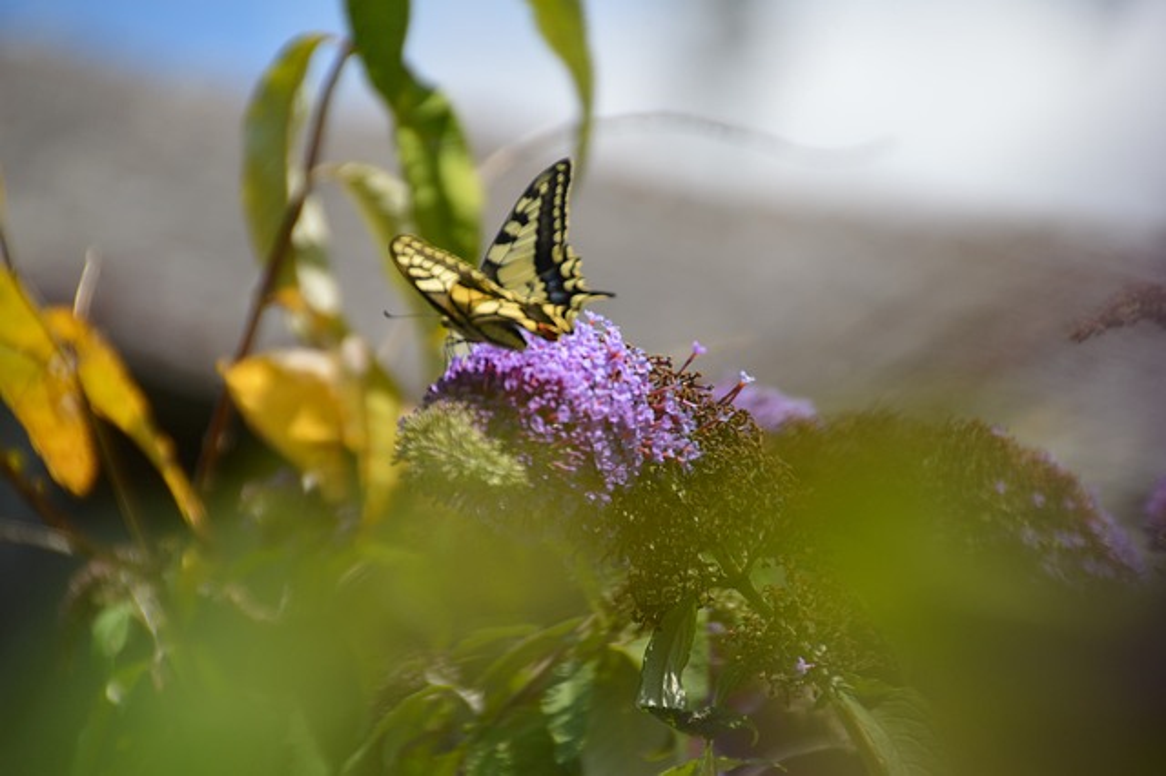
what is distance between the narrow pointed leaf located at (279, 184) and the yellow leaf located at (124, 405)
In cm, please. I get 9.1 cm.
Can you see whether the green stem located at (272, 274) or the surface at (500, 567) is farther from the camera? I think the green stem located at (272, 274).
Please identify which of the surface at (449, 611) and the narrow pointed leaf located at (279, 184) is nearest the camera. That would be the surface at (449, 611).
